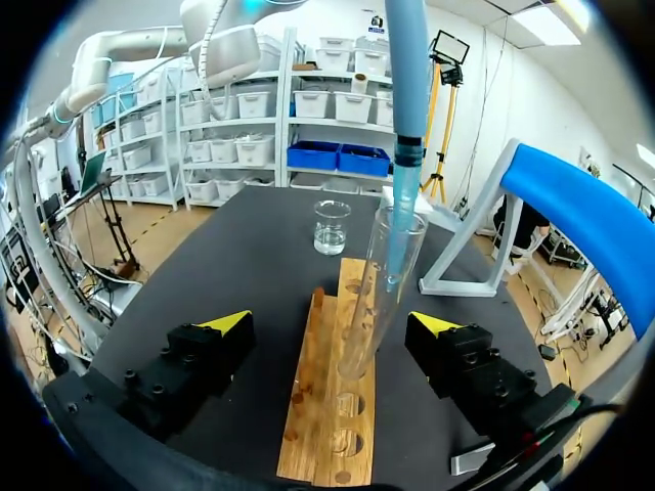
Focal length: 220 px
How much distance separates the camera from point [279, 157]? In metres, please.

~1.720 m.

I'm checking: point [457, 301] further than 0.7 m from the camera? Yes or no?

No.

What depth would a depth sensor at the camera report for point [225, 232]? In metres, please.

~0.429 m.

